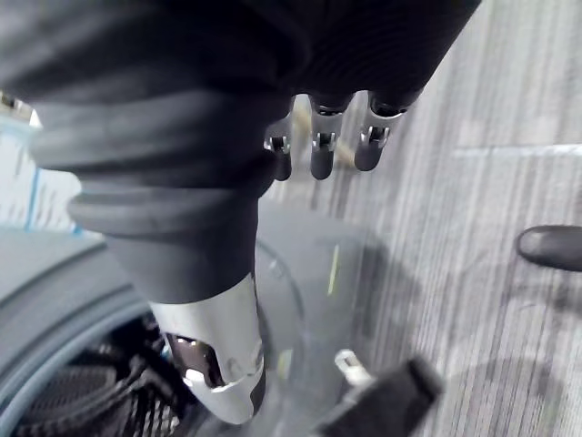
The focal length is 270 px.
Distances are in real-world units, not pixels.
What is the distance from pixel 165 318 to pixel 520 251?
595mm

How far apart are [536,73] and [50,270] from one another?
2.480 feet

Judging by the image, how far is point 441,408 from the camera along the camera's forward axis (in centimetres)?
51.7

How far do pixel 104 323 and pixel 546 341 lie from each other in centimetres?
62.8

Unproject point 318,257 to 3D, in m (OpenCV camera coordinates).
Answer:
(0.061, 0.053, 0.511)

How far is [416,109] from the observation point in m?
0.61

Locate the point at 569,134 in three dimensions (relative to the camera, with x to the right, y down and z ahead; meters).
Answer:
(0.472, -0.158, 0.449)

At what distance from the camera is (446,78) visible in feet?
1.89

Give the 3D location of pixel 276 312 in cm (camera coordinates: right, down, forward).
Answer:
(-1.5, 13.3, 43.4)

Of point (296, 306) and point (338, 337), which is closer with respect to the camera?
point (296, 306)

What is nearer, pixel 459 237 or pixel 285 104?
pixel 285 104

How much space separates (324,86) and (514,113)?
24.12 inches

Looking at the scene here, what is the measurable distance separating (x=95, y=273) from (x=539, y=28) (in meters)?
0.79

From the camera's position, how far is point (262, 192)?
0.213 ft

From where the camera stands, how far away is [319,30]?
0.06 m

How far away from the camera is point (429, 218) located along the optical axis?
56.7cm

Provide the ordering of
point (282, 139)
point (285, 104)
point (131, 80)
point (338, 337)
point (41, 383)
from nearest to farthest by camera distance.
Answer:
point (131, 80), point (285, 104), point (282, 139), point (41, 383), point (338, 337)

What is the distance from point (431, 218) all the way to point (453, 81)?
289 millimetres

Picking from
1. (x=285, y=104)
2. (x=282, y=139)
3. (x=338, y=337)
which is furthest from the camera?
(x=338, y=337)

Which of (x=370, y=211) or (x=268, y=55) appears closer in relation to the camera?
(x=268, y=55)

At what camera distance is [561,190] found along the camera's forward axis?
44.9 centimetres

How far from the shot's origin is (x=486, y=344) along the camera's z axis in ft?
1.60

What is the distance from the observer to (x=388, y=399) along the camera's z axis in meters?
0.23
